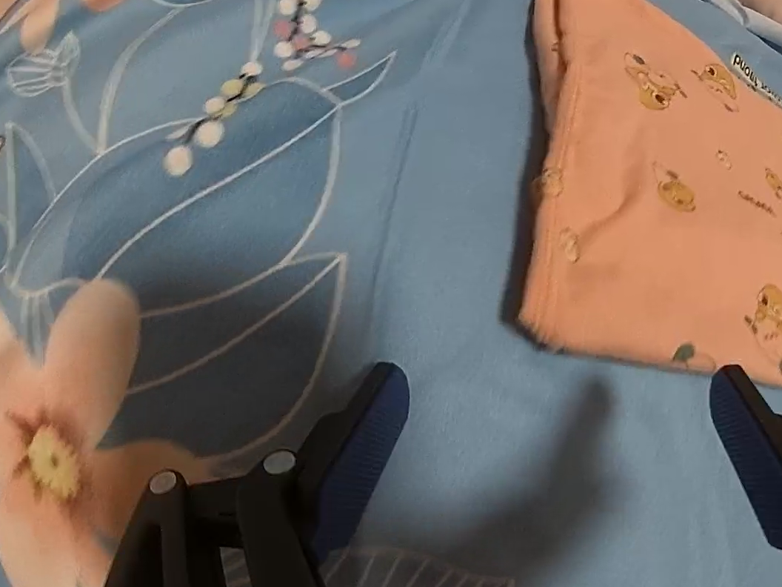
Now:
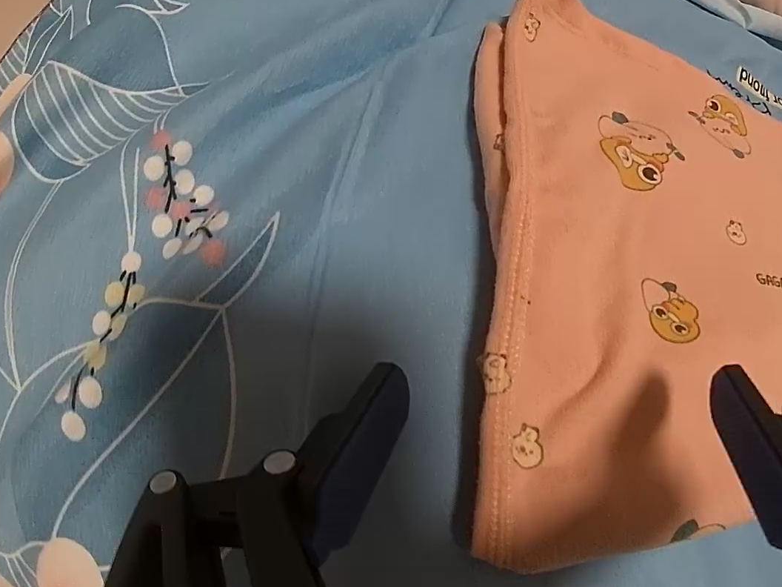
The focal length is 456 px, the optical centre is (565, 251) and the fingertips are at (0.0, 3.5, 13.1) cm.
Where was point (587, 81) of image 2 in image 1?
[618, 26]
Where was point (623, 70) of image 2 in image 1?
[642, 26]
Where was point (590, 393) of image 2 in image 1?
[615, 220]
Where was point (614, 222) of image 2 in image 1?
[635, 120]
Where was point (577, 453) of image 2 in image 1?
[605, 260]
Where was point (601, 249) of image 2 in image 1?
[626, 132]
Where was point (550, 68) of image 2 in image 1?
[593, 9]
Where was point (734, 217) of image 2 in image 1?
[722, 149]
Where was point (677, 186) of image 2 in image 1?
[680, 114]
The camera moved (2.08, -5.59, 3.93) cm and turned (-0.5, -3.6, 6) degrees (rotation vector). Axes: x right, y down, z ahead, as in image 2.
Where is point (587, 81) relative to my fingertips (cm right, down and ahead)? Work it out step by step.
Same point in image 1: (618, 26)
Lens distortion: too large to triangulate
Depth by eye ~ 19.4 cm
Right of the camera ~ 1.0 cm
Down from the camera ~ -7.6 cm
Offset = (right, down, depth) - fingertips = (1.0, -7.6, 19.4) - (0.0, 3.5, 13.1) = (1.0, -11.1, 6.3) cm
Would the fingertips close on that exact spot? no
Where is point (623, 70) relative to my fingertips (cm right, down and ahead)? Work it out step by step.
Same point in image 1: (642, 26)
Lens distortion: too large to triangulate
Depth by eye ~ 21.2 cm
Right of the camera ~ 2.9 cm
Down from the camera ~ -9.0 cm
Offset = (right, down, depth) - fingertips = (2.9, -9.0, 21.2) - (0.0, 3.5, 13.1) = (2.9, -12.5, 8.1) cm
Would the fingertips close on that exact spot? no
